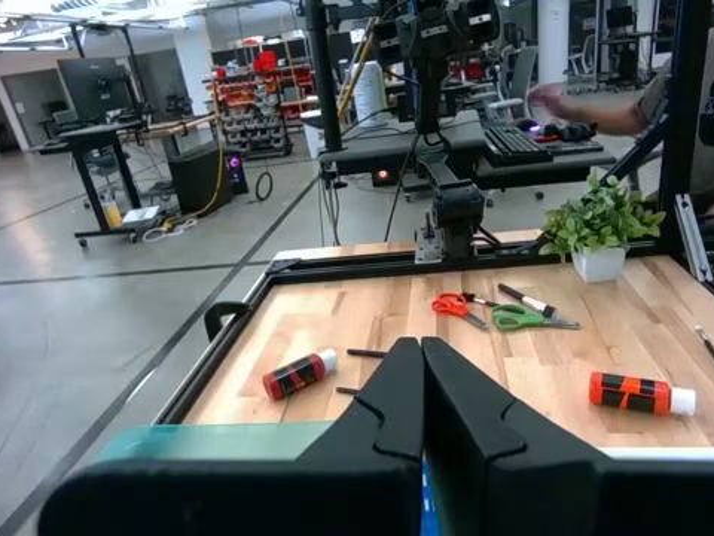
Which has the larger depth value, point (70, 423) or point (261, 128)?
point (261, 128)
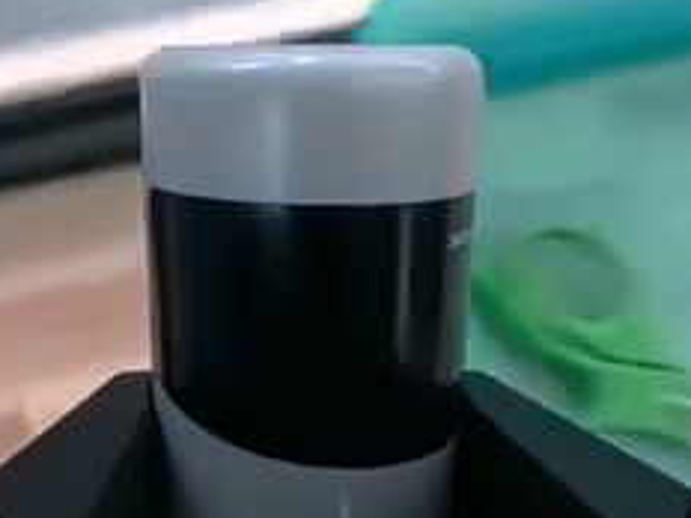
Which has the larger depth value, point (501, 153) or point (67, 501)?
point (501, 153)
